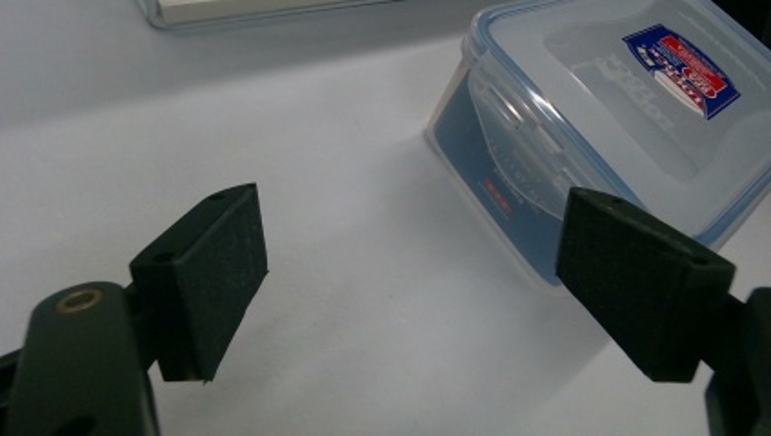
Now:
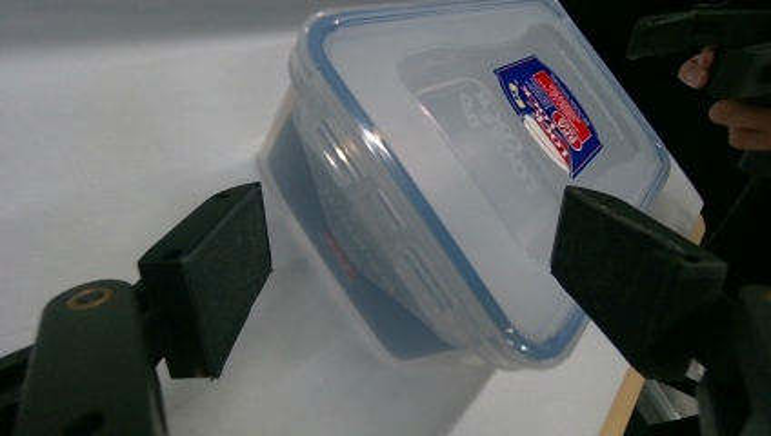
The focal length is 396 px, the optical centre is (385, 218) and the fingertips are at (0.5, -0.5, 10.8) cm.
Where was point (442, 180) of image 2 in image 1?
[590, 120]
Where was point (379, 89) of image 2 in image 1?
[533, 59]
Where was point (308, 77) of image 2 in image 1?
[479, 54]
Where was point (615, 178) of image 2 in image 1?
[756, 122]
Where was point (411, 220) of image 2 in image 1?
[566, 145]
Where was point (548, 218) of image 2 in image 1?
[686, 149]
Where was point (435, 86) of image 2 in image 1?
[575, 53]
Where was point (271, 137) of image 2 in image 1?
[437, 112]
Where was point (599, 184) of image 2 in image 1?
[737, 126]
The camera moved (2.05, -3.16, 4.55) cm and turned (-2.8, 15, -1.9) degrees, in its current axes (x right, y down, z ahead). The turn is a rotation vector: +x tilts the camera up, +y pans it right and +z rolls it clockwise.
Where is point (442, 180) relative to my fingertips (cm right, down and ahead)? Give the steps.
Same point in image 1: (590, 120)
Lens distortion: small
Corrected for the turn = (590, 120) rotated by (2.8, -15, 1.9) degrees = (477, 114)
Disparity in y = 114 − 180 = -66 px
Pixels from centre = 114 − 218 = -104 px
Depth = (focal length × move down − pixels from centre × move ahead) / disparity = (396 × (-3.16) − (-104) × 4.55) / (-66) = (-1251.36 − (-473.2)) / (-66) = -778.16 / (-66) = 11.8 cm
Right of the camera = (x − centre x) × depth / focal length = (442 − 385) × 11.8 / 396 = 1.7 cm
Down from the camera = (y − centre y) × depth / focal length = (180 − 218) × 11.8 / 396 = -1.1 cm
Offset = (right, down, depth) − fingertips = (1.7, -1.1, 11.8) − (0.5, -0.5, 10.8) = (1.2, -0.6, 1.0) cm
Between the fingers? maybe
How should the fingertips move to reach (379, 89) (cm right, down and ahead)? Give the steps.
Same point in image 1: (533, 59)
Lens distortion: small
Corrected for the turn = (533, 59) rotated by (2.8, -15, 1.9) degrees = (430, 50)
Disparity in x = 430 − 379 = 51 px
Pixels from centre = 430 − 385 = 45 px
Depth = (focal length × move right − pixels from centre × move ahead) / disparity = (396 × 2.05 − 45 × 4.55) / 51 = (811.8 − 204.75) / 51 = 607.05 / 51 = 11.9 cm
Right of the camera = (x − centre x) × depth / focal length = (379 − 385) × 11.9 / 396 = -0.2 cm
Down from the camera = (y − centre y) × depth / focal length = (89 − 218) × 11.9 / 396 = -3.9 cm
Offset = (right, down, depth) − fingertips = (-0.2, -3.9, 11.9) − (0.5, -0.5, 10.8) = (-0.7, -3.4, 1.1) cm
Between the fingers? no
